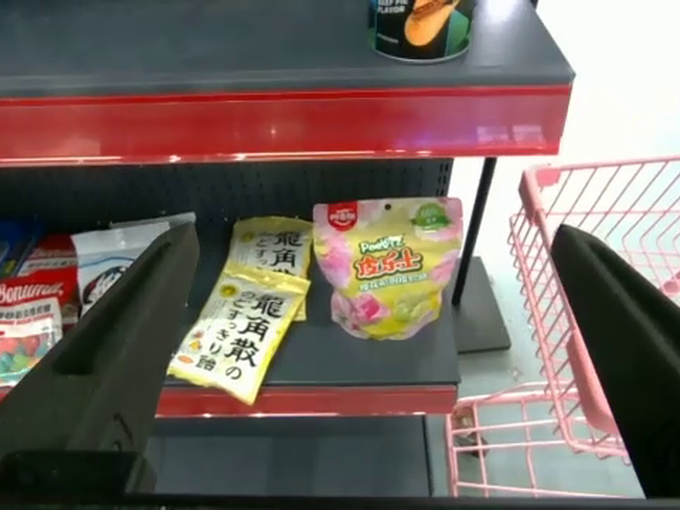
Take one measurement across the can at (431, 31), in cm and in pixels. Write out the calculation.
Actual size ≈ 5.9 cm
Edge pixels: (370, 31), (471, 31)
Apparent size = 471 - 370 = 101 px
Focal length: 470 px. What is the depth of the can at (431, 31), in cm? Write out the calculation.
Distance from the camera = focal length × actual size / apparent size = 470 × 5.9 / 101 = 27.5 cm
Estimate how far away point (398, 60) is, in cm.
28.2
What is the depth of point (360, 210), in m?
0.540
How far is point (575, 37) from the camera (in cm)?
210.0
